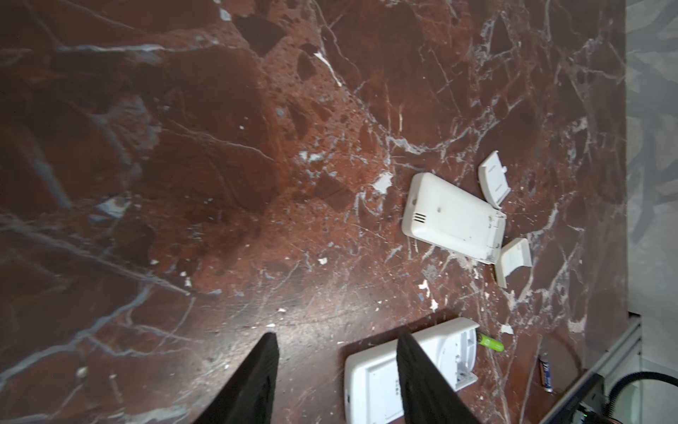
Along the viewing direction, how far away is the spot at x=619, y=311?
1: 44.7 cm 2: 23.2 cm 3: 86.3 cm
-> 1
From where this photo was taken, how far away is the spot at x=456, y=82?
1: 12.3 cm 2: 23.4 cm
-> 2
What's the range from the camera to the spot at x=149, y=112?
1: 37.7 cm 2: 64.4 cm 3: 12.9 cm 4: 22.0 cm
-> 3
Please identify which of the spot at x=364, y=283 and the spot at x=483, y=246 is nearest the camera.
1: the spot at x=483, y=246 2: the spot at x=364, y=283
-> 2
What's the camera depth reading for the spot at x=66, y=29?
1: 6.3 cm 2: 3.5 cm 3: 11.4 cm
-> 3
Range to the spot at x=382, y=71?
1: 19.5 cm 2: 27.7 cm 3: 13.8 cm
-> 1
